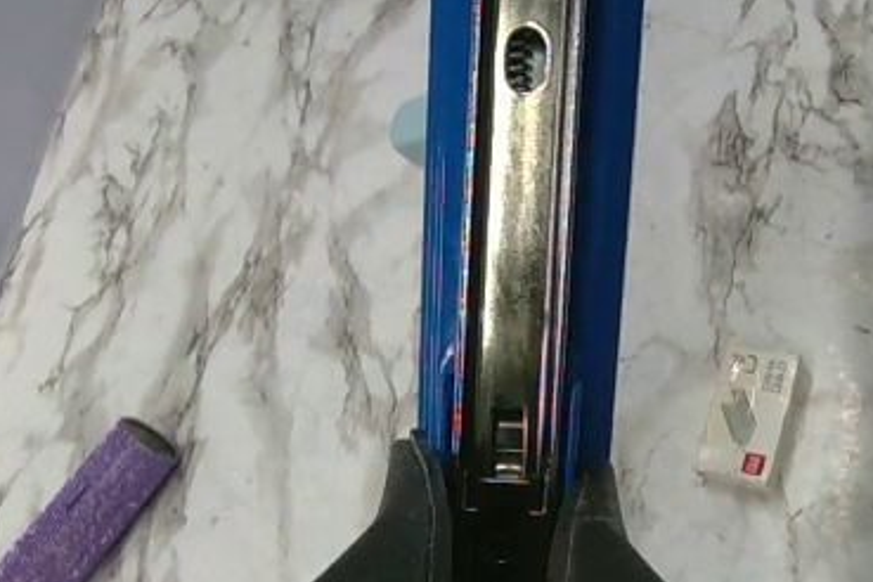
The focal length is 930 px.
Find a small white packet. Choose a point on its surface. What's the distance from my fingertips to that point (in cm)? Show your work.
Where the fingertips would meet: pixel (522, 483), depth ≈ 14.9 cm
Small white packet: pixel (741, 448), depth ≈ 36.0 cm
Ahead = object depth - fingertip depth = 36.0 - 14.9 = 21.1 cm
Right of the fingertips ≈ 7.6 cm
Down from the fingertips ≈ 1.3 cm
Straight-line distance = √(ahead² + right² + down²) = √(21.1² + 7.6² + 1.3²) = 22.5 cm
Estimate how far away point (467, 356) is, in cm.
12.5
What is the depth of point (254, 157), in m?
0.558
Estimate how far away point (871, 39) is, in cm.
41.2
